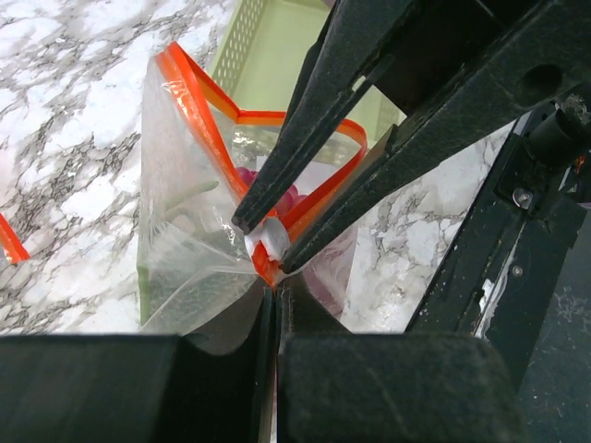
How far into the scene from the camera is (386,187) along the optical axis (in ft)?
0.316

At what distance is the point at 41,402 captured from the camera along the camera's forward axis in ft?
0.097

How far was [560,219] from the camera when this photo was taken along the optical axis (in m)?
0.448

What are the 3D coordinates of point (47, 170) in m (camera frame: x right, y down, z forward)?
(-0.280, -0.063, 0.399)

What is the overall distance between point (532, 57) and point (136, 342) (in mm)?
89

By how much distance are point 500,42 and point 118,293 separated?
1.232 feet

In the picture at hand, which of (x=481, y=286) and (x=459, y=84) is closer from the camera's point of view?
(x=459, y=84)

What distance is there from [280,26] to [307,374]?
0.568 metres

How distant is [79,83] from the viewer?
1.463 feet

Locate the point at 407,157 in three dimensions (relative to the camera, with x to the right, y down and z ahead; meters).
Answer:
(0.028, -0.018, 0.092)

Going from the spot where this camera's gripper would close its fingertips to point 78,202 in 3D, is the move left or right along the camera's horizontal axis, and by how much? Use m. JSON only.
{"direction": "left", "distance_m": 0.231}

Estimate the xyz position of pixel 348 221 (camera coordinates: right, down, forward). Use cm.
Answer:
(1.4, -0.1, 10.4)

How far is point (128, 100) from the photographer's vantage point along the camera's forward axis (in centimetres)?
44.5

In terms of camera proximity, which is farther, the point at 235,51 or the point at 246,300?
the point at 235,51

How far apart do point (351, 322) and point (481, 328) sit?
0.470 feet

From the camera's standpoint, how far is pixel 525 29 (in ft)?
0.240

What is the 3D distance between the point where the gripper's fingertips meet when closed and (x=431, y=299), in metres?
0.296

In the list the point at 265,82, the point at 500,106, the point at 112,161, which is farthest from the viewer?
the point at 265,82

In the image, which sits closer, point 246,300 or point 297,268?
point 246,300

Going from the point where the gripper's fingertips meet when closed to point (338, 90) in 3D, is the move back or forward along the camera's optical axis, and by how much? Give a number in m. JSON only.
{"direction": "back", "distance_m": 0.060}

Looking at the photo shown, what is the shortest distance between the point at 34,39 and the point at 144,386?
1.969ft

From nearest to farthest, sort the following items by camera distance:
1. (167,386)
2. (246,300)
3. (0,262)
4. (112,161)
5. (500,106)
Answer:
1. (167,386)
2. (500,106)
3. (246,300)
4. (0,262)
5. (112,161)

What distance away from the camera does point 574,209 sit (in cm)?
45.6

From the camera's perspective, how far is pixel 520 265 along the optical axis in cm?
41.9

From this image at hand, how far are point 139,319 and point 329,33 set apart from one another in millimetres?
340

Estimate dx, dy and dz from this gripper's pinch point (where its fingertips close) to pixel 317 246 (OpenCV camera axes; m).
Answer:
(0.013, -0.012, -0.037)

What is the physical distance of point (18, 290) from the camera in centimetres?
34.9
